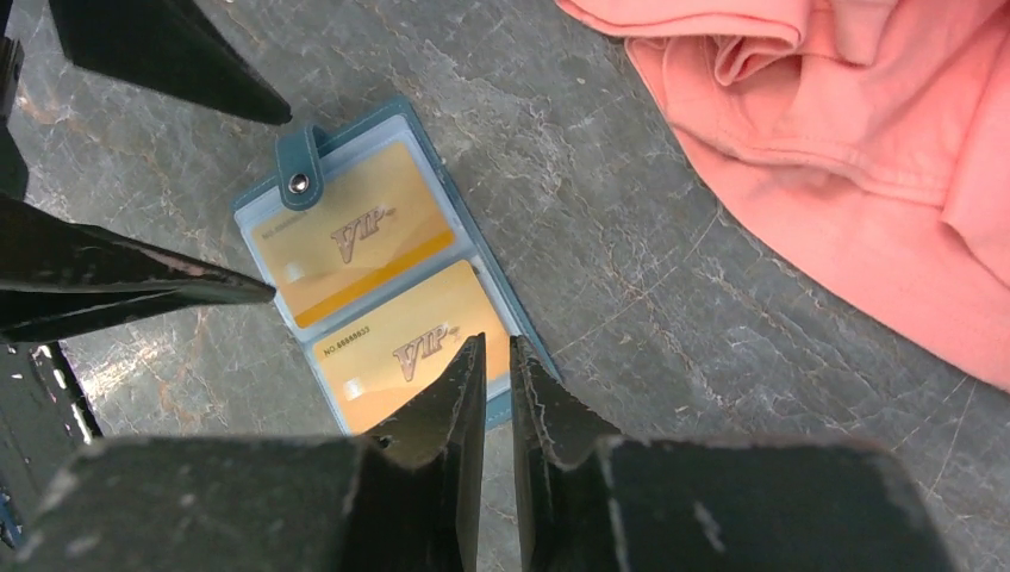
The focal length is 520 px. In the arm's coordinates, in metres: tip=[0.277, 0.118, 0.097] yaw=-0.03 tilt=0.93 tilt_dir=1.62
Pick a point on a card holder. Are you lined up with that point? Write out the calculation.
Card holder: at (362, 237)
Where the gripper would land, going straight down: (518, 330)
Error right in the picture ≈ -0.071 m
Error up in the picture ≈ 0.043 m
Picture right, in the arm's axes = (cos(yaw), sin(yaw)) = (cos(-0.03), sin(-0.03)) = (1.000, -0.030)
Picture up, in the arm's axes = (-sin(yaw), cos(yaw)) = (0.030, 1.000)
Move = error right × picture right + error up × picture up = -0.071 × (1.000, -0.030) + 0.043 × (0.030, 1.000) = (-0.070, 0.045) m
Target = tip + move = (0.277, 0.118) + (-0.070, 0.045) = (0.207, 0.163) m
Distance to move = √((-0.070)² + 0.045²) = 0.083 m
Lined up (within 0.02 m)? 0.083 ≥ 0.02, so no
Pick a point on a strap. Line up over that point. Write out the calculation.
Strap: at (299, 172)
Where the gripper would land, going straight down: (518, 330)
Error right in the picture ≈ -0.096 m
Error up in the picture ≈ 0.071 m
Picture right, in the arm's axes = (cos(yaw), sin(yaw)) = (cos(-0.03), sin(-0.03)) = (1.000, -0.030)
Picture up, in the arm's axes = (-sin(yaw), cos(yaw)) = (0.030, 1.000)
Move = error right × picture right + error up × picture up = -0.096 × (1.000, -0.030) + 0.071 × (0.030, 1.000) = (-0.094, 0.074) m
Target = tip + move = (0.277, 0.118) + (-0.094, 0.074) = (0.183, 0.192) m
Distance to move = √((-0.094)² + 0.074²) = 0.120 m
Lined up to begin with (within 0.02 m)? 0.120 ≥ 0.02, so no
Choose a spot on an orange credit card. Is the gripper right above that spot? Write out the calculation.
Orange credit card: at (384, 356)
Where the gripper would land, going straight down: (518, 330)
Error right in the picture ≈ -0.062 m
Error up in the picture ≈ -0.012 m
Picture right, in the arm's axes = (cos(yaw), sin(yaw)) = (cos(-0.03), sin(-0.03)) = (1.000, -0.030)
Picture up, in the arm's axes = (-sin(yaw), cos(yaw)) = (0.030, 1.000)
Move = error right × picture right + error up × picture up = -0.062 × (1.000, -0.030) + (-0.012) × (0.030, 1.000) = (-0.062, -0.010) m
Target = tip + move = (0.277, 0.118) + (-0.062, -0.010) = (0.215, 0.108) m
Distance to move = √((-0.062)² + (-0.010)²) = 0.063 m
Lined up (within 0.02 m)? 0.063 ≥ 0.02, so no
